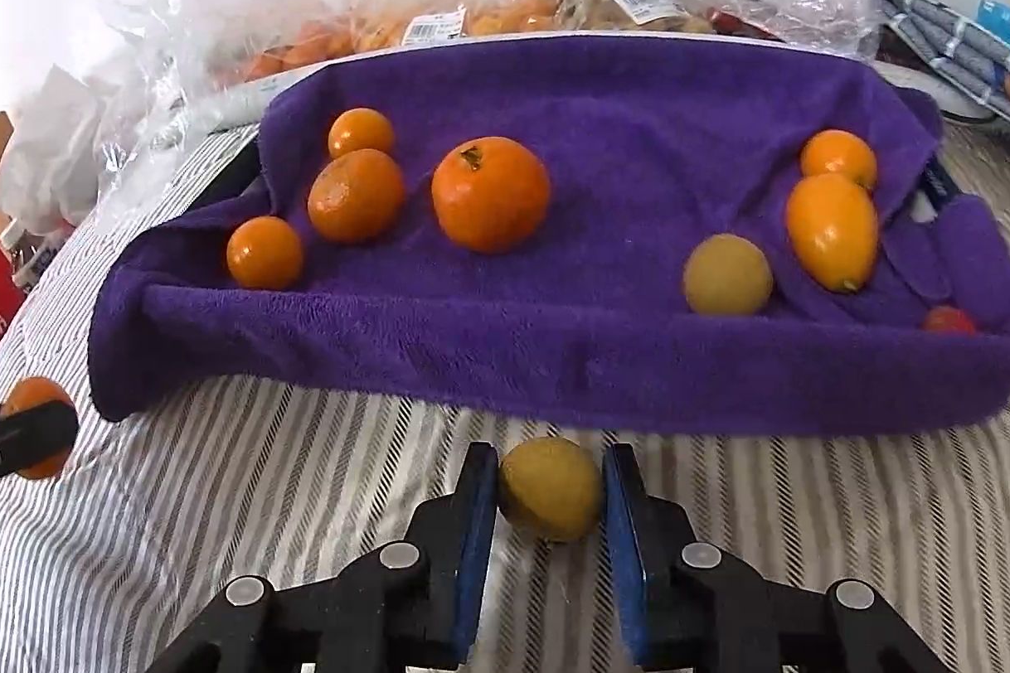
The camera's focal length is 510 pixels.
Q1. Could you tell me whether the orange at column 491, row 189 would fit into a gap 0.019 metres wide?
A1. no

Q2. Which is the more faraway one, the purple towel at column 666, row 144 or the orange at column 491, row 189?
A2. the purple towel

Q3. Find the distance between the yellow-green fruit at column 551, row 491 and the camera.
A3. ~106 millimetres

